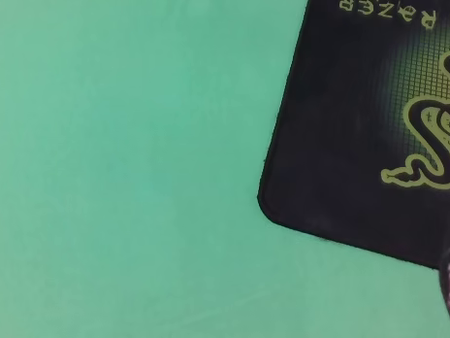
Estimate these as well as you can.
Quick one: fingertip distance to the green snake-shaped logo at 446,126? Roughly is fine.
13 inches.

